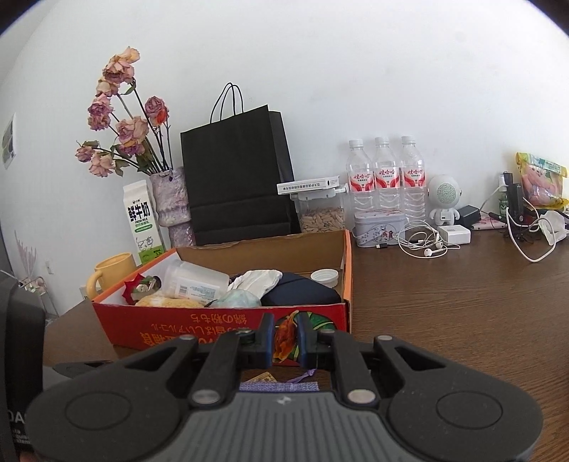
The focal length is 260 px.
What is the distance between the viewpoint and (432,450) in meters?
0.03

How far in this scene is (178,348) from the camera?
7.7 centimetres

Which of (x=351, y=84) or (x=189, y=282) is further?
(x=351, y=84)

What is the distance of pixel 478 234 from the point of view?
478 millimetres

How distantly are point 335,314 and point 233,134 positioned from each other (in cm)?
49.3

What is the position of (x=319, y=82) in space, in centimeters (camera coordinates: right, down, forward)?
(8.4, -42.8, 54.6)

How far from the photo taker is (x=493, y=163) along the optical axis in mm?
492

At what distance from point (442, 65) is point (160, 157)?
80.8 centimetres

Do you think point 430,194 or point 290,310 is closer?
point 290,310

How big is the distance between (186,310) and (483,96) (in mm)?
784

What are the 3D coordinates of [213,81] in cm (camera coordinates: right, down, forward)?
(-20.0, -49.0, 60.1)

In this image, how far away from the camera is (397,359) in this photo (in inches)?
2.77

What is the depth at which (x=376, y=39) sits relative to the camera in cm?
46.4

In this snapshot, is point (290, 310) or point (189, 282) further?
point (189, 282)

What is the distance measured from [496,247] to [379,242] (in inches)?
9.92

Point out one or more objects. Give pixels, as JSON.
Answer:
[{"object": "red box", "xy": [219, 326]}]

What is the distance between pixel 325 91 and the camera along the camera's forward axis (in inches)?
21.69

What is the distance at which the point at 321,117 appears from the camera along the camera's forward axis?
1.899 feet
